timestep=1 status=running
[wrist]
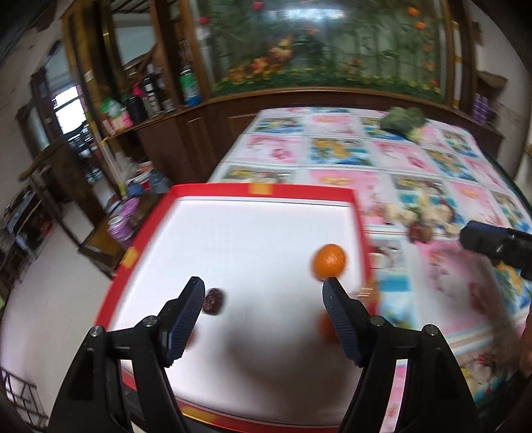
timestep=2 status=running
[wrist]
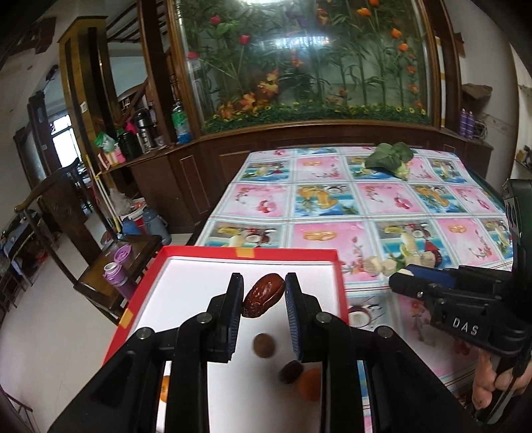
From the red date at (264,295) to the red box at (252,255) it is 6.6 inches.
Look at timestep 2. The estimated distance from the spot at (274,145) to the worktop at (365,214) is 42.3 inches.
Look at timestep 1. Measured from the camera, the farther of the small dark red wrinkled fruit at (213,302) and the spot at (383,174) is the spot at (383,174).
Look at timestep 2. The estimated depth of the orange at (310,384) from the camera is 5.2 inches.
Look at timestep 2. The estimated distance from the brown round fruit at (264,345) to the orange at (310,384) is 2.4 inches.
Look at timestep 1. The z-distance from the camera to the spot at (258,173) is 13.6 inches.
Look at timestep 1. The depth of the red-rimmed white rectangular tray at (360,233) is 8.1 inches.
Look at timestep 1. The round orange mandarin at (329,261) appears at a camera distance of 6.8 inches.
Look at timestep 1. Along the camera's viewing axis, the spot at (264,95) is 44.5 inches out.
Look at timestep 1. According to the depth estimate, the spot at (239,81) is 44.6 inches from the camera.
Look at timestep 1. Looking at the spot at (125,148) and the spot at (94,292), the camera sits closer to the spot at (94,292).
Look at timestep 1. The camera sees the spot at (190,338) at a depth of 6.2 inches.
